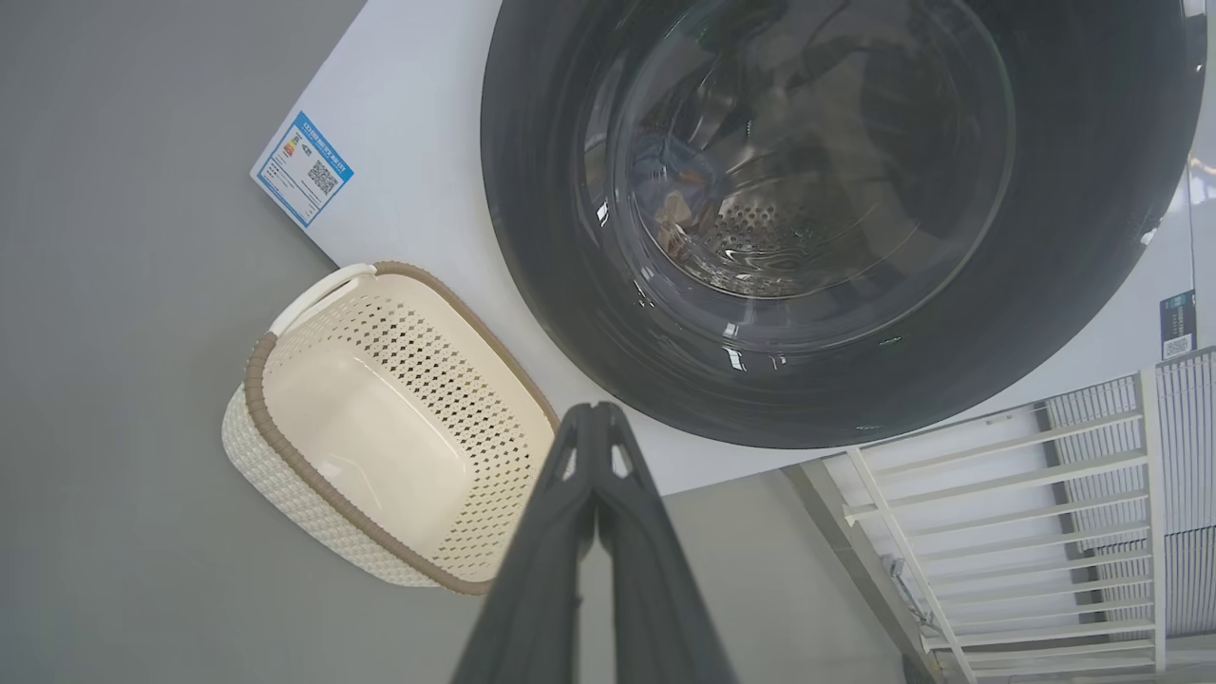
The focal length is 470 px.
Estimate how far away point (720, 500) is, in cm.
105.5
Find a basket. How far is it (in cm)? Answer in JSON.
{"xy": [390, 421], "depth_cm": 51.8}
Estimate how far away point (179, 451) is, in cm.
35.7
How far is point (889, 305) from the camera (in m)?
0.383
